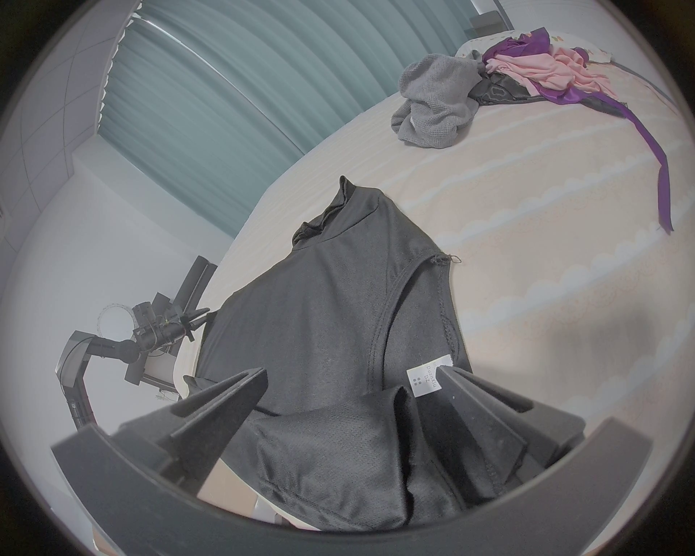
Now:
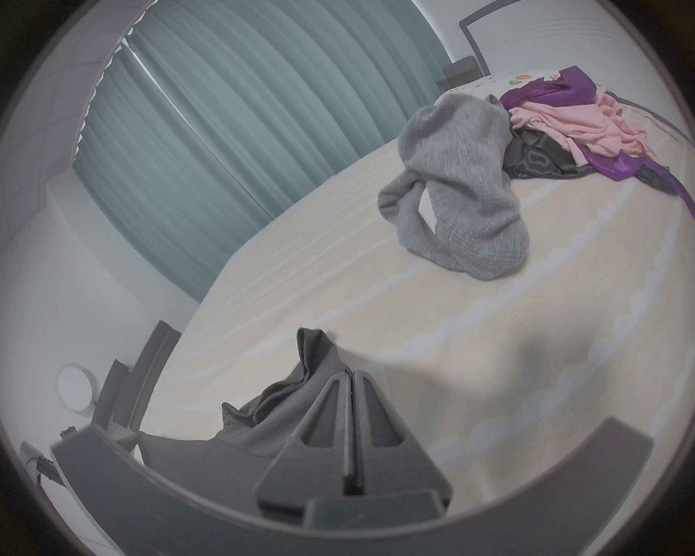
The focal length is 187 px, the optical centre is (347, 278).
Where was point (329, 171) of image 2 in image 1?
[357, 108]
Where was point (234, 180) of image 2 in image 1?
[266, 120]
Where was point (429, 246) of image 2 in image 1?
[412, 135]
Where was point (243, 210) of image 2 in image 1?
[276, 147]
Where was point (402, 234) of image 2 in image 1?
[399, 133]
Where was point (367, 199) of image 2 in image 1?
[386, 125]
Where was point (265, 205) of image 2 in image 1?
[296, 141]
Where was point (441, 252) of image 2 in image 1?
[416, 137]
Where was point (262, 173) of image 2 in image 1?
[293, 112]
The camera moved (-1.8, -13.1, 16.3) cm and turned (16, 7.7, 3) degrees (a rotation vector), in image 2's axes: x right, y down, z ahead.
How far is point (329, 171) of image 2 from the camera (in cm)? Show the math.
Match in image 1: (357, 108)
Lens distortion: too large to triangulate
Estimated depth ≈ 117.8 cm
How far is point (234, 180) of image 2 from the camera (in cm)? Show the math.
Match in image 1: (266, 120)
Lens distortion: too large to triangulate
Estimated depth ≈ 117.2 cm
